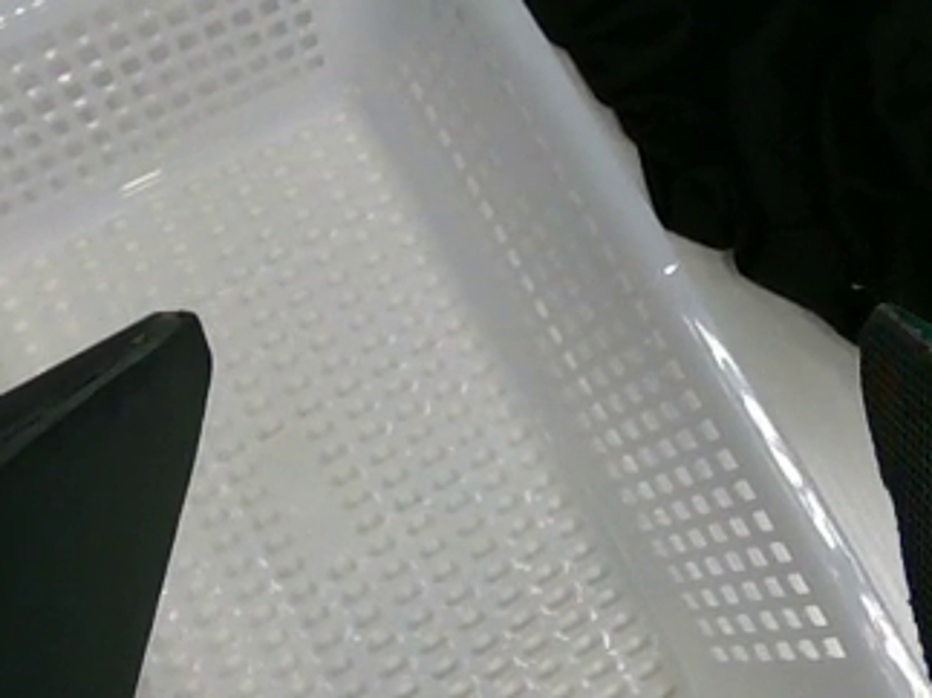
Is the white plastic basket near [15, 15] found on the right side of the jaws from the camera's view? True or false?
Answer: false
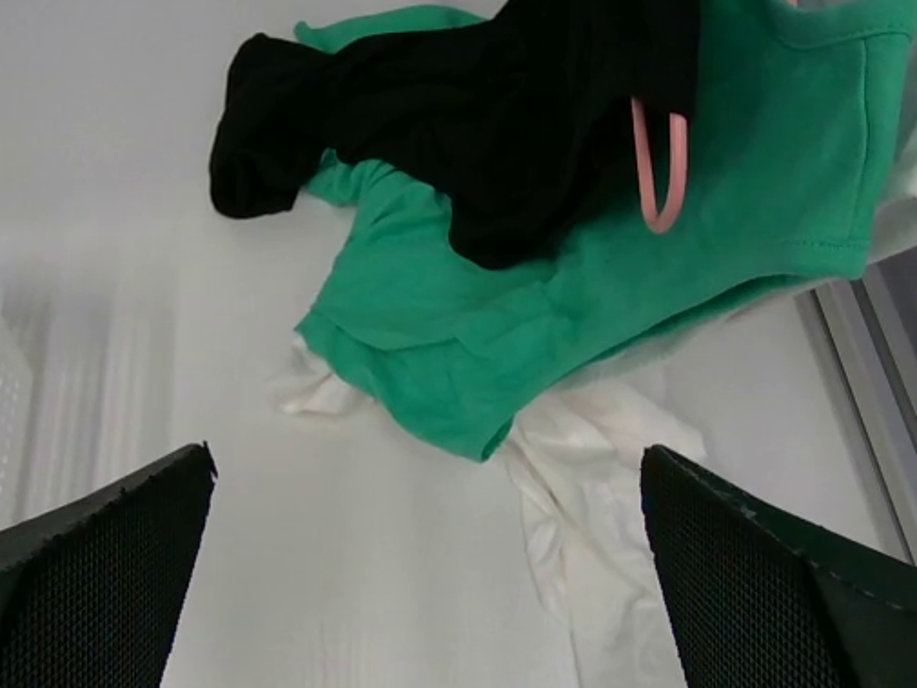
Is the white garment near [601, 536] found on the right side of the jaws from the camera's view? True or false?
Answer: true
